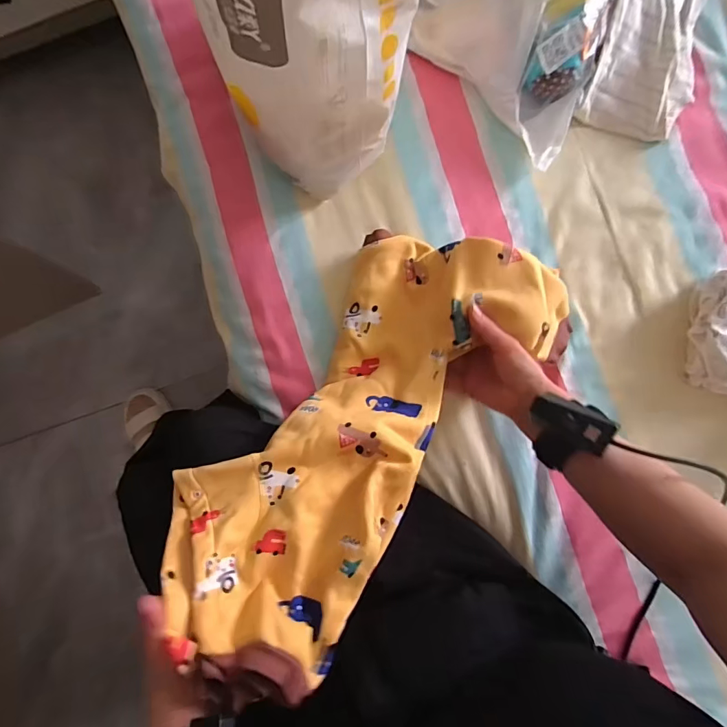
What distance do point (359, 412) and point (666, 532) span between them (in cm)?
28.6

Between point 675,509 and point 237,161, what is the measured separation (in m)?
0.596

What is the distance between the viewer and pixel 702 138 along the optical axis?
0.613 m

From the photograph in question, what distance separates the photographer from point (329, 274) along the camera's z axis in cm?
57.2

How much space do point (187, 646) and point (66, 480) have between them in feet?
2.828

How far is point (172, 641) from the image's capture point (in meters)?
0.337

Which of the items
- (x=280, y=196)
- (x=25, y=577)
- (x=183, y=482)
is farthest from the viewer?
(x=25, y=577)

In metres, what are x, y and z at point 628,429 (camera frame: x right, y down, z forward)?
(0.314, 0.084, 0.551)

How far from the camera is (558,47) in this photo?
0.538 metres

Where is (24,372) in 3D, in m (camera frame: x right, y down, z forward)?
(-0.765, 0.027, 0.985)

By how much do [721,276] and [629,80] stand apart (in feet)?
0.845

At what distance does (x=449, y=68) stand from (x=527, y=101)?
10.4 cm

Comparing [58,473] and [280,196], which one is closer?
[280,196]

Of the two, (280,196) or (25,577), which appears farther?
(25,577)

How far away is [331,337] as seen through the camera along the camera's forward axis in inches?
22.02

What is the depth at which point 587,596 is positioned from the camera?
51.5cm

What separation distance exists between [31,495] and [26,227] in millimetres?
589

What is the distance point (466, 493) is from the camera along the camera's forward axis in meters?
0.533

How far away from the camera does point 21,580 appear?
915 millimetres

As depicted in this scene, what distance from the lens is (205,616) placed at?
360 mm

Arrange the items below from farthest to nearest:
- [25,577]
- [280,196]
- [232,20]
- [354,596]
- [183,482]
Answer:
[25,577] > [280,196] > [183,482] > [354,596] > [232,20]

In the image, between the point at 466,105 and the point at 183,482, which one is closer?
the point at 183,482

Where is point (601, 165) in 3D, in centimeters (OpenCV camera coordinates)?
(28.9, -23.6, 60.5)
